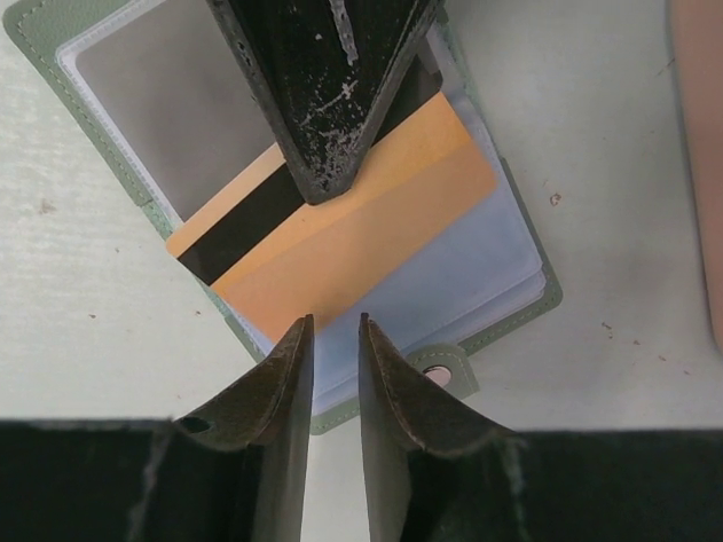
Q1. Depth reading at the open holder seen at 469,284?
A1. Roughly 0.160m

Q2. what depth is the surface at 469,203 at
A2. Roughly 0.147m

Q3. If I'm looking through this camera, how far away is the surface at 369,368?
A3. Roughly 0.111m

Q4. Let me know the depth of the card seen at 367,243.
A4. Roughly 0.146m

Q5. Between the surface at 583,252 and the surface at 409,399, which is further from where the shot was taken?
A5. The surface at 583,252

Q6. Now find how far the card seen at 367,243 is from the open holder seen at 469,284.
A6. Roughly 0.038m

